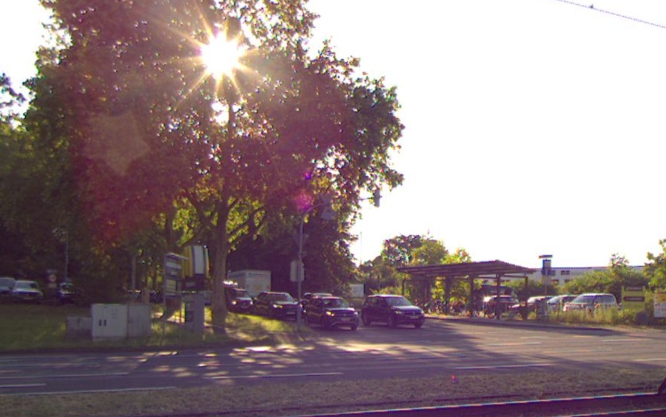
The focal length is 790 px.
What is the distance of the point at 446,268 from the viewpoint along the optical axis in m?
58.2

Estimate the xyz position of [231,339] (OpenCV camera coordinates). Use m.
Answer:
(-3.60, 4.49, 28.43)

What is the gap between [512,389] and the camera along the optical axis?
12.2 m

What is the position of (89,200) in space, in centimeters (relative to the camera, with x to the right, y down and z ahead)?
(-1144, -28, 3893)

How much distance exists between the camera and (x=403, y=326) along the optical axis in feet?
122

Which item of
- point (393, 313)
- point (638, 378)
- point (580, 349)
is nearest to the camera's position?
point (638, 378)

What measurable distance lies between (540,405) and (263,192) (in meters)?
29.6

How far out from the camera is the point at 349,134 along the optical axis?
40.6m

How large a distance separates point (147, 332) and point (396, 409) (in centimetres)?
1876

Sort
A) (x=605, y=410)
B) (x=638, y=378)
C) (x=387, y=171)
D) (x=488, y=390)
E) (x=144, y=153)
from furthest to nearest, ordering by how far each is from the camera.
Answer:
(x=387, y=171) > (x=144, y=153) > (x=638, y=378) > (x=488, y=390) > (x=605, y=410)

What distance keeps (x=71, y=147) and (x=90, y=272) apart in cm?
849

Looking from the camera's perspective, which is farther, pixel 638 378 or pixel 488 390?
pixel 638 378

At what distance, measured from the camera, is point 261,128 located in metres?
42.2

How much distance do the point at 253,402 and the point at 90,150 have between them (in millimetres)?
27692

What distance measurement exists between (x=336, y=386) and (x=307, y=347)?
1260 cm

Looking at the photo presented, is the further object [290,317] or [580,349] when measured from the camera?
[290,317]

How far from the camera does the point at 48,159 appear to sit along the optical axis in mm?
48013

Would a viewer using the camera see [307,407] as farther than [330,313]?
No

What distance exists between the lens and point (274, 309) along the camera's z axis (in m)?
45.7

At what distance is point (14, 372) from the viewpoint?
51.5 feet

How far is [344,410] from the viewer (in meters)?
10.2

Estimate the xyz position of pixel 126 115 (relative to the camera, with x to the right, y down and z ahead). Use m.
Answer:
(-7.81, -3.32, 31.65)

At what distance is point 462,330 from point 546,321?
8982mm
